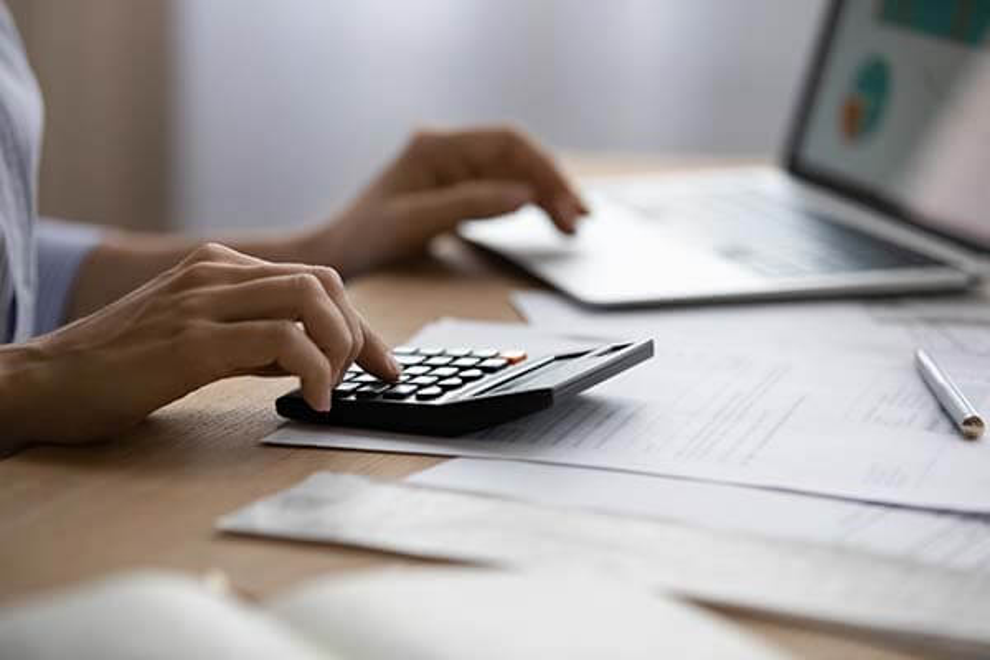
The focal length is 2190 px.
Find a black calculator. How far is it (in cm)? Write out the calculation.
Position in the image: (464, 386)
Edge pixels: (279, 413), (652, 353)
Span in pixels = sqrt((652 - 279)^2 + (413 - 353)^2) = 378 px
Real span: about 15.5 cm
Depth = focal length * real span / span in pixels = 2190 * 15.5 / 378 = 89.8 cm
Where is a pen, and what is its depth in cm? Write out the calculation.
Position in the image: (949, 396)
Edge pixels: (916, 352), (979, 436)
Span in pixels = sqrt((979 - 916)^2 + (436 - 352)^2) = 105 px
Real span: about 4.5 cm
Depth = focal length * real span / span in pixels = 2190 * 4.5 / 105 = 93.9 cm
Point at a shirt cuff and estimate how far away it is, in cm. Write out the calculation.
Position in the image: (60, 268)
Edge pixels: (42, 334), (71, 223)
Span in pixels = sqrt((71 - 42)^2 + (334 - 223)^2) = 115 px
Real span: about 6.3 cm
Depth = focal length * real span / span in pixels = 2190 * 6.3 / 115 = 120.0 cm
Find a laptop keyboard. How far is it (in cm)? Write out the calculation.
Position in the image: (781, 236)
Edge pixels: (636, 207), (939, 263)
Span in pixels = sqrt((939 - 636)^2 + (263 - 207)^2) = 308 px
Real span: about 17.2 cm
Depth = focal length * real span / span in pixels = 2190 * 17.2 / 308 = 122.3 cm
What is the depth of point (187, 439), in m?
0.89
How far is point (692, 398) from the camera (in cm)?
94.0
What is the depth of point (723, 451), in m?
0.88
